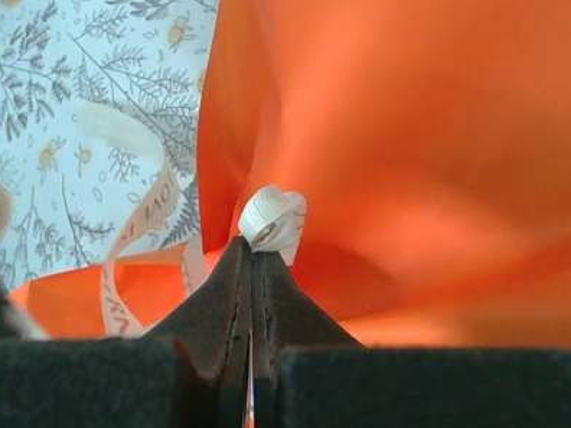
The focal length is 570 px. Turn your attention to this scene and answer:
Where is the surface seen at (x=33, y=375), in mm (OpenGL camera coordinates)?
(-15, -10, -33)

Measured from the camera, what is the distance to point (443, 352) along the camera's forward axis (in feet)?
0.118

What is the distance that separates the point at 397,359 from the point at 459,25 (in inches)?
6.48

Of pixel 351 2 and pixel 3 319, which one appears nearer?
pixel 3 319

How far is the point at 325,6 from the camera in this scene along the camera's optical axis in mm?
188

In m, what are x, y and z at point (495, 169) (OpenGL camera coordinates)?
(0.068, 0.015, -0.187)

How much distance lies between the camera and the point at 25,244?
38.1 cm

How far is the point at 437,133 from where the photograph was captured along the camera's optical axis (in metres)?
0.187

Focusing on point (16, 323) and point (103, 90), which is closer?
point (16, 323)

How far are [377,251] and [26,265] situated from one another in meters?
0.276

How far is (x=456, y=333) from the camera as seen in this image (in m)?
0.185

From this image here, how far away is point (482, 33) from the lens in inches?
6.95

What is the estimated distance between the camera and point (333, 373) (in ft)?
0.112

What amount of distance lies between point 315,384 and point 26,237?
390 mm

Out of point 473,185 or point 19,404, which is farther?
point 473,185

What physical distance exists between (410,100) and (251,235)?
83mm

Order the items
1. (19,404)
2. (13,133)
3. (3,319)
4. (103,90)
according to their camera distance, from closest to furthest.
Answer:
1. (19,404)
2. (3,319)
3. (103,90)
4. (13,133)

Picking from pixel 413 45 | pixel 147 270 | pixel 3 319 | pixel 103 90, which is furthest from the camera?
pixel 103 90

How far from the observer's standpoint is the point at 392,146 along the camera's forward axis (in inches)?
7.43

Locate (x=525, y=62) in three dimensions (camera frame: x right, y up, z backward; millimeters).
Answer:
(74, 47, -174)

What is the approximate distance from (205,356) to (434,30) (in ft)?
0.464

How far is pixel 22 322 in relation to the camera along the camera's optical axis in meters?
0.165

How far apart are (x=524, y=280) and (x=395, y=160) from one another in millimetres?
56
